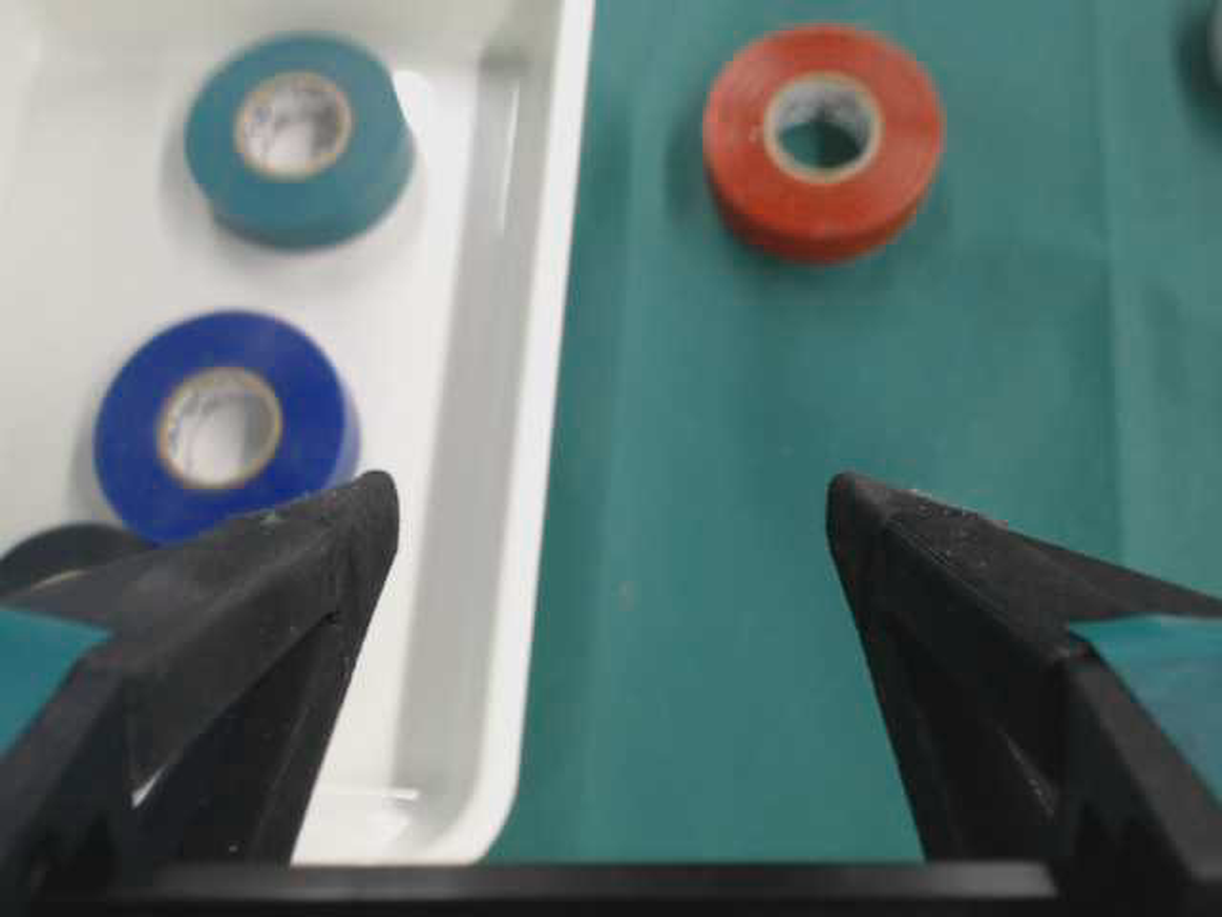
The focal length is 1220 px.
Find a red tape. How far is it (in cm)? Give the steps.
Pixel: (842, 75)
Edge pixels: (705, 144), (942, 144)
Size in the image = 942 - 705 = 237 px
Actual size ≈ 7.2 cm
Depth = focal length · actual size / size in the image = 1220 · 7.2 / 237 = 37.1 cm
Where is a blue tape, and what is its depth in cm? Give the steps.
Pixel: (312, 459)
Edge pixels: (95, 463), (337, 375)
Size in the image = √((337 - 95)² + (463 - 375)²) = 258 px
Actual size ≈ 7.5 cm
Depth = focal length · actual size / size in the image = 1220 · 7.5 / 258 = 35.5 cm
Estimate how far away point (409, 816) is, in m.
0.337
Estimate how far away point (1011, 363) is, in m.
0.368
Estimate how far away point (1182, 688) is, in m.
0.091
